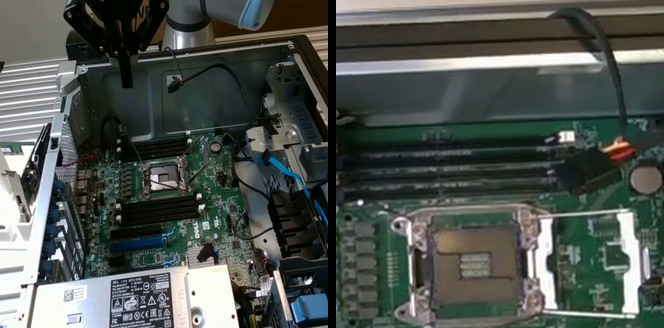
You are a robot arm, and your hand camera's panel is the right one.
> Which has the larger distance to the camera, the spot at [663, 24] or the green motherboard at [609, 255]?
green motherboard at [609, 255]
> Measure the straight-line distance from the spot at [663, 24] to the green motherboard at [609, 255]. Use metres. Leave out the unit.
0.182
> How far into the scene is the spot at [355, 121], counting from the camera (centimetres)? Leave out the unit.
34.6
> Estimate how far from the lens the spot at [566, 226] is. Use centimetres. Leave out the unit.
37.3
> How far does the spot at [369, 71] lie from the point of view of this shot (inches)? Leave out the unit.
8.2
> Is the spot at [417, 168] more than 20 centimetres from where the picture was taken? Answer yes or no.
yes
